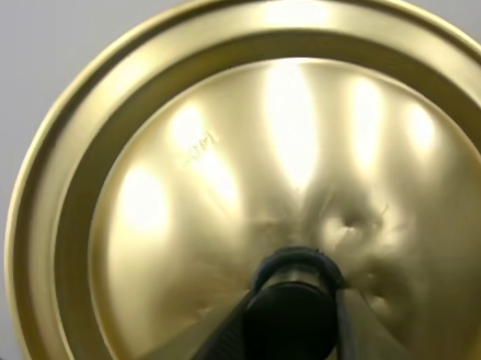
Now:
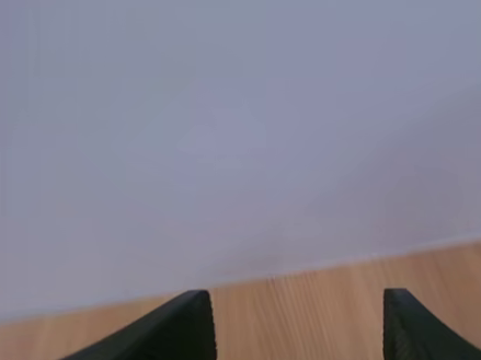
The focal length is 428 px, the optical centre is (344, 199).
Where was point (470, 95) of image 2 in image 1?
[479, 36]
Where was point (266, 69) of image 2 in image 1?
hidden
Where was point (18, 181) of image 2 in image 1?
hidden
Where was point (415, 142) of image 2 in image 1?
hidden
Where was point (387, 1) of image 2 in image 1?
out of view
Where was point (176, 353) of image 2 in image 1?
on the gripper
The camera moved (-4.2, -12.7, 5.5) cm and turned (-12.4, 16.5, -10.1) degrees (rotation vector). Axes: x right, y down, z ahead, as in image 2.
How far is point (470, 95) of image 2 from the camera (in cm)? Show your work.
Same point in image 1: (479, 36)
Lens distortion: small
Corrected for the turn = (479, 36) rotated by (12.4, -16.5, 10.1) degrees = (395, -50)
Parallax in y = -50 − 95 = -145 px
Pixels from centre = -50 − 199 = -249 px
Depth = (focal length × move down − pixels from centre × move ahead) ÷ parallax = (428 × (-12.7) − (-249) × 5.5) ÷ (-145) = (-5435.6 − (-1369.5)) ÷ (-145) = -4066.1 ÷ (-145) = 28.0 cm
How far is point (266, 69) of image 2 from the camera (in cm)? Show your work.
Same point in image 1: hidden, so can't triangulate
Depth by eye ≈ 22.8 cm
